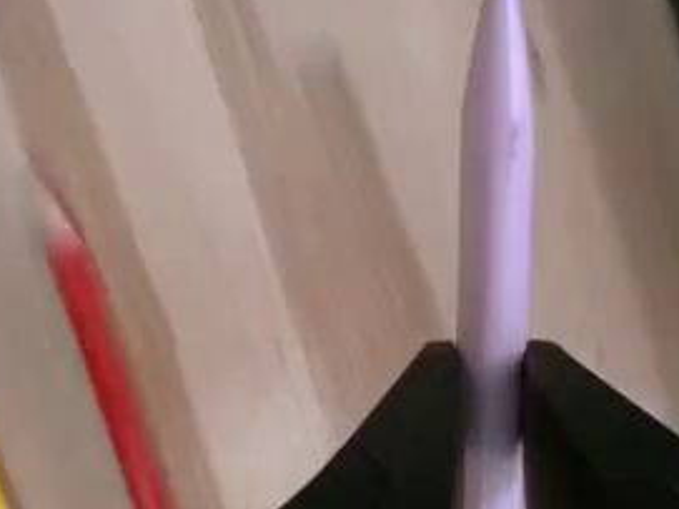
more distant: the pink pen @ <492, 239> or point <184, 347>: point <184, 347>
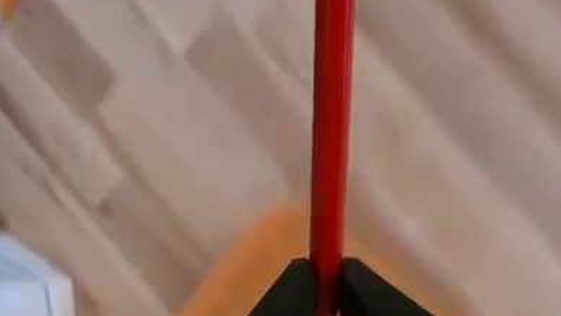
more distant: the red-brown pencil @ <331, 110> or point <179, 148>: point <179, 148>
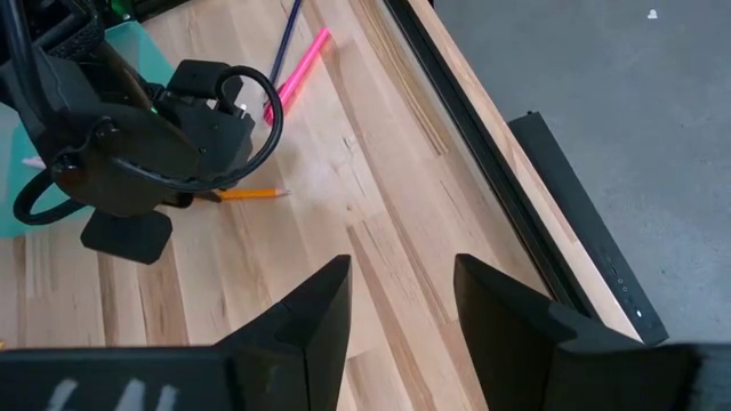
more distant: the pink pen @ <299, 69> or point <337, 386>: the pink pen @ <299, 69>
